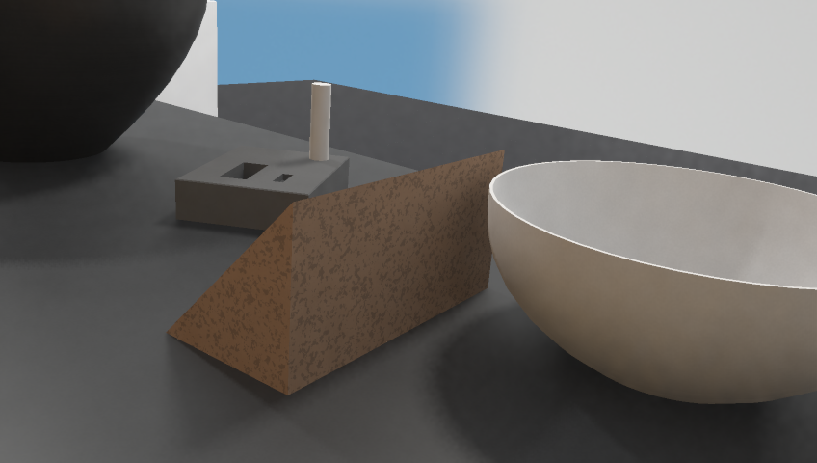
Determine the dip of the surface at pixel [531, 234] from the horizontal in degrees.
88
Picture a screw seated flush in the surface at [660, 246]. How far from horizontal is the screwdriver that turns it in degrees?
37
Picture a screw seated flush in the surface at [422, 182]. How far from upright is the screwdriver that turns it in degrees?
90
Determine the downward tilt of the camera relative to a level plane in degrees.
18
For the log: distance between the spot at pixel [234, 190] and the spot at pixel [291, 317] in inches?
5.9
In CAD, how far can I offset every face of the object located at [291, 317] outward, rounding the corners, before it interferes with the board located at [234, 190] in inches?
1.4
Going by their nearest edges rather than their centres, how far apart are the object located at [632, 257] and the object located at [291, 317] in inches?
0.3
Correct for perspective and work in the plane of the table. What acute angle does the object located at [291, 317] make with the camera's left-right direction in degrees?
54
